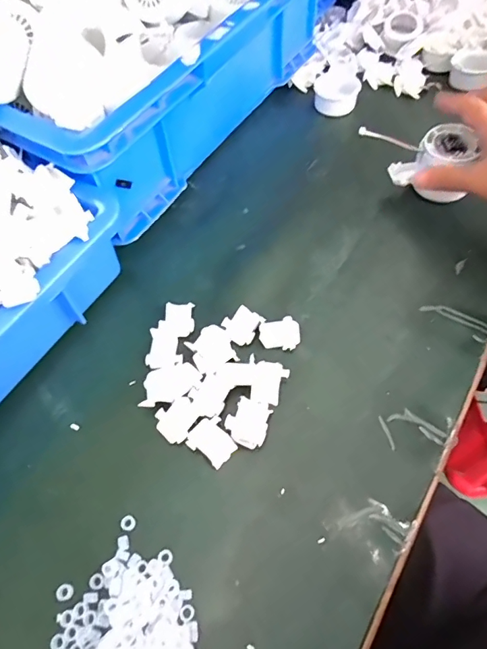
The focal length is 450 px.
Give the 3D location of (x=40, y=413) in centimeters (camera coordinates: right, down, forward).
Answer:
(-16.5, 7.2, 36.3)

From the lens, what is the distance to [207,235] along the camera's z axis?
45.4cm

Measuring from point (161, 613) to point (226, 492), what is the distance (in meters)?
0.082

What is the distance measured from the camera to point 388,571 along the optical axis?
0.285 metres

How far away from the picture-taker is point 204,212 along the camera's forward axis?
0.466 metres

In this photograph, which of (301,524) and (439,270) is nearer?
(301,524)

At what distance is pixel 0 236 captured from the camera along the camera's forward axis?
1.060 feet

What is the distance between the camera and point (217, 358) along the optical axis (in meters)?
0.365

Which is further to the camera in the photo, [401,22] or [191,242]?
[401,22]

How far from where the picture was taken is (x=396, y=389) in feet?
1.139

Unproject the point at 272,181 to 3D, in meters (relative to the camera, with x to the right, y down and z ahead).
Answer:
(0.032, -0.158, 0.493)

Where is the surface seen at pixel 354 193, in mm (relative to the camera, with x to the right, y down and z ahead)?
(117, -138, 472)

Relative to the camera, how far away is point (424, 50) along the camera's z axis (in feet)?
1.816

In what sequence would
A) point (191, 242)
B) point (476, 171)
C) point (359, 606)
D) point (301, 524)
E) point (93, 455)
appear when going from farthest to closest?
1. point (191, 242)
2. point (476, 171)
3. point (93, 455)
4. point (301, 524)
5. point (359, 606)

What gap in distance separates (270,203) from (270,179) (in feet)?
0.127

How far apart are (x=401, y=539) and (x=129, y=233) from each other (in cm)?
34.5

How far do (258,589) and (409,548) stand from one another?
0.334ft

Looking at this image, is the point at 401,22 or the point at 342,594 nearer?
the point at 342,594

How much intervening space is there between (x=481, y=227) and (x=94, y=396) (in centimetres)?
37.9

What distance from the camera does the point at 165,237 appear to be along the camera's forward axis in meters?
0.458

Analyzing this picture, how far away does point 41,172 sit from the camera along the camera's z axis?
1.179ft

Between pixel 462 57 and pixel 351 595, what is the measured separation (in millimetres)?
588

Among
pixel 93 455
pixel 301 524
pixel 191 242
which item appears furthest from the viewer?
pixel 191 242
